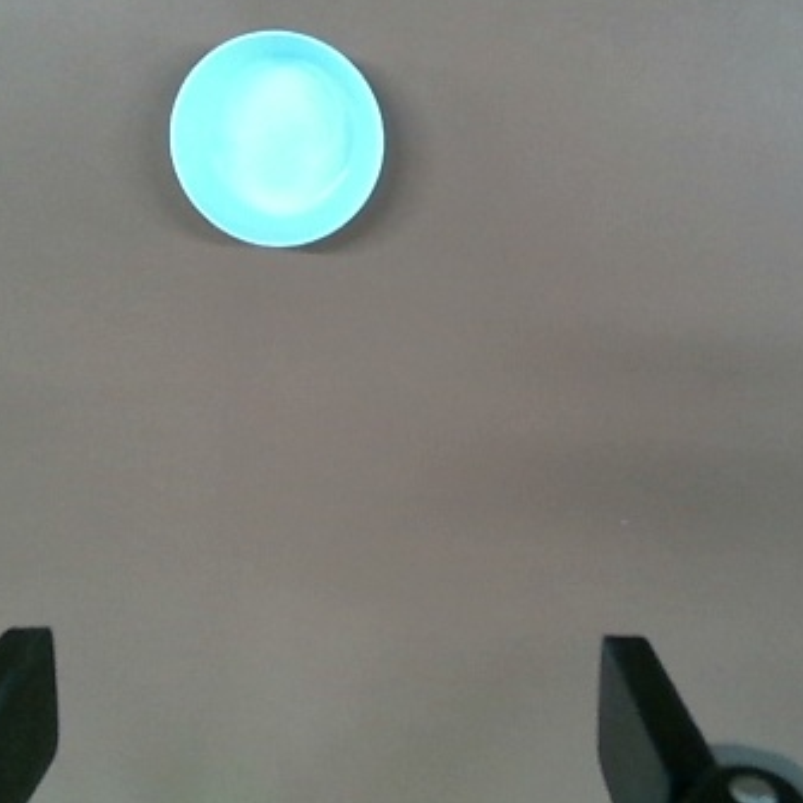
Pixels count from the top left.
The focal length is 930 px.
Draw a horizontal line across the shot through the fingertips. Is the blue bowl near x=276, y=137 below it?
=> no
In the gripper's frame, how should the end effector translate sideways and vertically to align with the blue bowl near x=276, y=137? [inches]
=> 2.3 in to the left, then 4.8 in up
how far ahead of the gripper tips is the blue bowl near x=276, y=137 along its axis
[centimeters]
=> about 41.3 cm
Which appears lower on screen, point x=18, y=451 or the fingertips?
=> the fingertips
